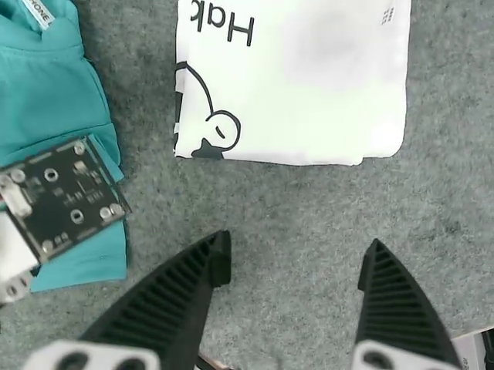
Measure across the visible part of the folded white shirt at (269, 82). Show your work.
Physical size ~ 15.8 cm
Edge pixels: (174, 82), (405, 82)
Size in pixels = 405 - 174 = 231 px
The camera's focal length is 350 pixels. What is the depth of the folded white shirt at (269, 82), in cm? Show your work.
Distance from the camera = focal length * physical size / size in pixels = 350 * 15.8 / 231 = 23.9 cm
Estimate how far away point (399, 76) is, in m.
0.241
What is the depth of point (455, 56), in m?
0.264
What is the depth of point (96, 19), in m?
0.234
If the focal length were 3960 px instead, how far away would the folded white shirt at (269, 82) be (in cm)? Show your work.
Distance from the camera = focal length * physical size / size in pixels = 3960 * 15.8 / 231 = 270.9 cm
